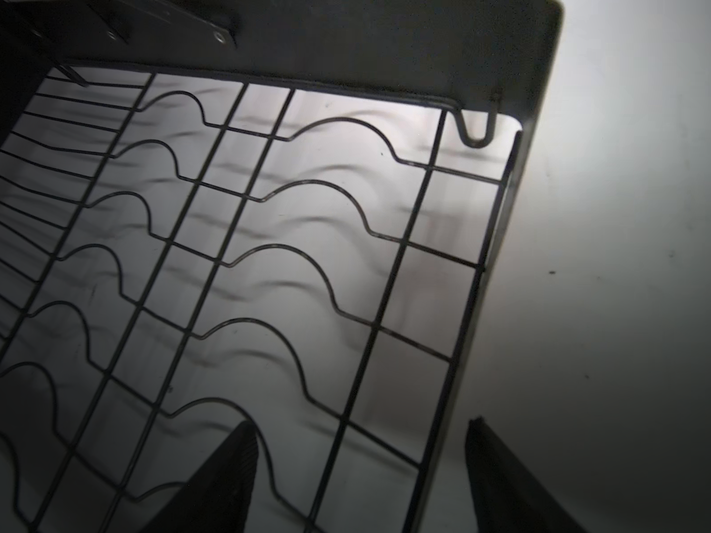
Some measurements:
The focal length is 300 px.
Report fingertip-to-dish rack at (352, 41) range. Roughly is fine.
15 centimeters
